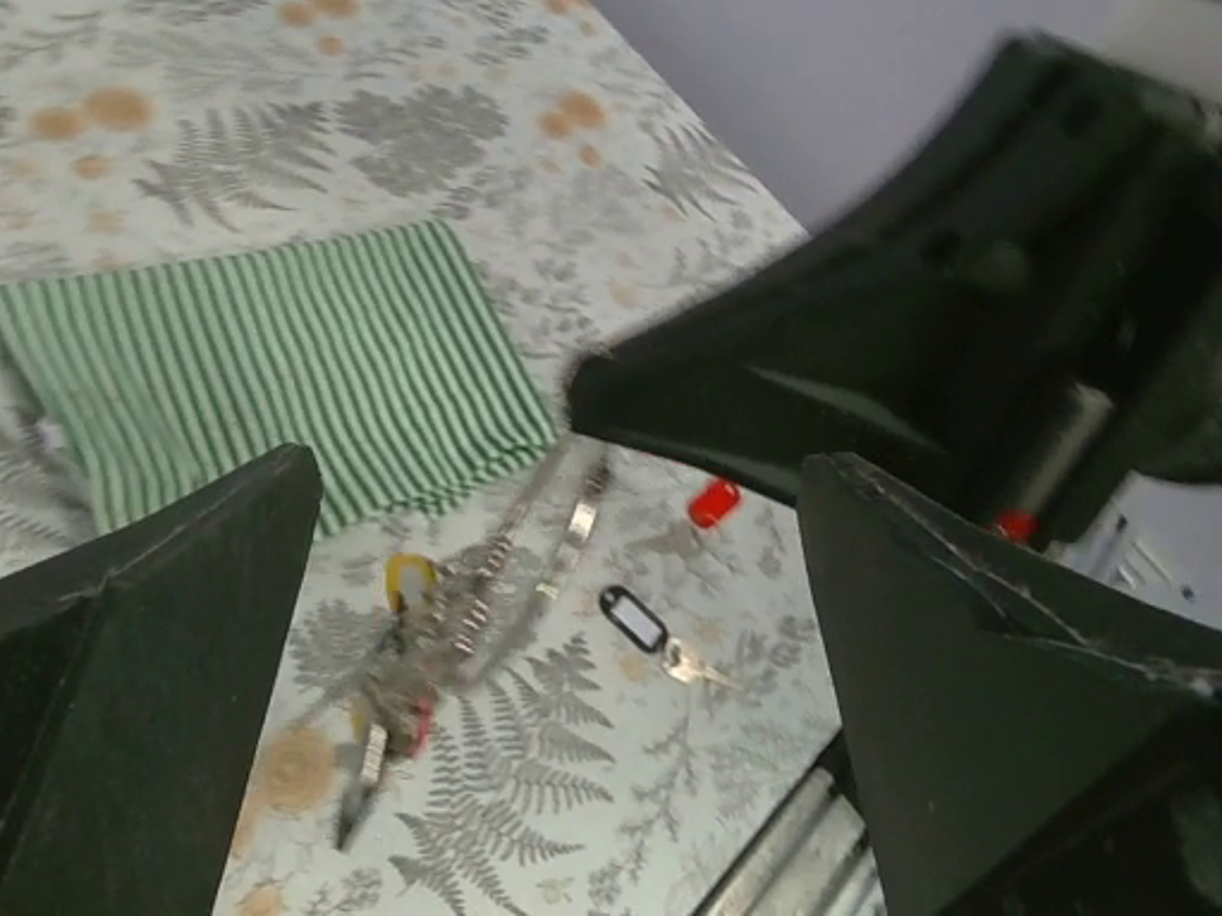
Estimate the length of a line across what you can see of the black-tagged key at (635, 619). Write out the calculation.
Physical size ≈ 4.7 cm
Opposite edges: (605, 590), (663, 647)
Size in the image = sqrt((663 - 605)^2 + (647 - 590)^2) = 81 px
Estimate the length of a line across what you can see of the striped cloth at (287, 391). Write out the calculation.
Physical size ≈ 26.1 cm
Opposite edges: (61, 425), (518, 358)
Size in the image = sqrt((518 - 61)^2 + (425 - 358)^2) = 462 px
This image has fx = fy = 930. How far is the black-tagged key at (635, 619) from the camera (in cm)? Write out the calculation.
Depth = focal length * physical size / size in the image = 930 * 4.7 / 81 = 54.0 cm
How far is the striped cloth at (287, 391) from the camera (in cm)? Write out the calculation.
Depth = focal length * physical size / size in the image = 930 * 26.1 / 462 = 52.5 cm
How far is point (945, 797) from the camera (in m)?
0.09
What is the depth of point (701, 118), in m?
0.92
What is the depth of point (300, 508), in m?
0.14
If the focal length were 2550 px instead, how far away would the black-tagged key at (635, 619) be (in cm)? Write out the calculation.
Depth = focal length * physical size / size in the image = 2550 * 4.7 / 81 = 148.0 cm
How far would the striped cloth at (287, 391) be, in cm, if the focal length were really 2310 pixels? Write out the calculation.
Depth = focal length * physical size / size in the image = 2310 * 26.1 / 462 = 130.5 cm
